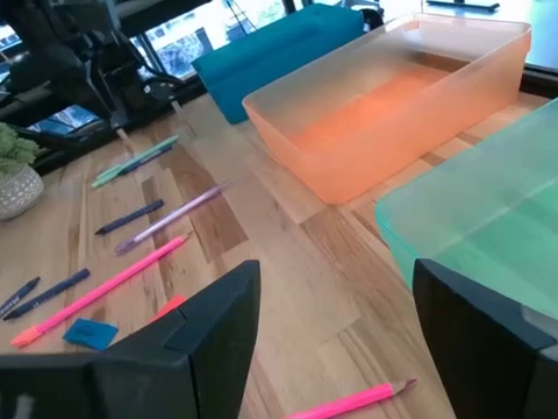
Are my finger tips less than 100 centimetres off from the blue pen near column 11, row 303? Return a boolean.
True
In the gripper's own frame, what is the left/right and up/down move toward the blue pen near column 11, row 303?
Left by 32.3 centimetres, down by 17.4 centimetres
